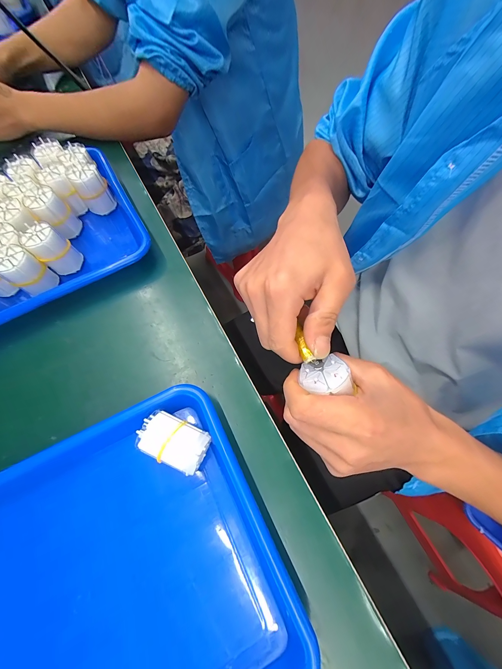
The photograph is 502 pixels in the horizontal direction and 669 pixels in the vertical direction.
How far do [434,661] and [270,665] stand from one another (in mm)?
860

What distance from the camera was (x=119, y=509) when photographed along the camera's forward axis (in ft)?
0.804

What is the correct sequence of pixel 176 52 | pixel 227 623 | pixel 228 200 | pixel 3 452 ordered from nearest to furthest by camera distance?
pixel 227 623
pixel 3 452
pixel 176 52
pixel 228 200

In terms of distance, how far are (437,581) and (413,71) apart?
3.868 ft

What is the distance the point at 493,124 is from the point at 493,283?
129mm

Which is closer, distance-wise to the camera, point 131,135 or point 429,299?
point 429,299

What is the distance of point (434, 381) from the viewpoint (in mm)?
337

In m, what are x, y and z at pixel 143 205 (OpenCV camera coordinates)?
(-0.165, -0.198, 0.396)

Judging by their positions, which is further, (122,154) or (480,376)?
(122,154)

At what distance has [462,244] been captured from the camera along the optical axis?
0.253 m

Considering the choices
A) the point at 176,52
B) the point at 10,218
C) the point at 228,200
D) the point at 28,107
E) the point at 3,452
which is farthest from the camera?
the point at 228,200

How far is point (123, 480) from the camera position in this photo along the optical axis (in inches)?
9.81

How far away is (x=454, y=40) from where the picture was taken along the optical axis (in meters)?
0.191

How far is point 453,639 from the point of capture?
0.696 meters

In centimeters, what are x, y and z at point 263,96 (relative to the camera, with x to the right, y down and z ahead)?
(2.7, -49.2, 53.4)

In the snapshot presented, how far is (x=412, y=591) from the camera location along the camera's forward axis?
2.502ft

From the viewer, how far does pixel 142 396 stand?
289mm

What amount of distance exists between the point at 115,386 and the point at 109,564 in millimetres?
162

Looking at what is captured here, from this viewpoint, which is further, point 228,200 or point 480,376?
point 228,200

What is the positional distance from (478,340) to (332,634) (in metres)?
0.293

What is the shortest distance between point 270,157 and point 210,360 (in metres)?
0.583

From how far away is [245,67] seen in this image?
0.474 m

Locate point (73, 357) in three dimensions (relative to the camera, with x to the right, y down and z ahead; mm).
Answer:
(-211, 28, 307)
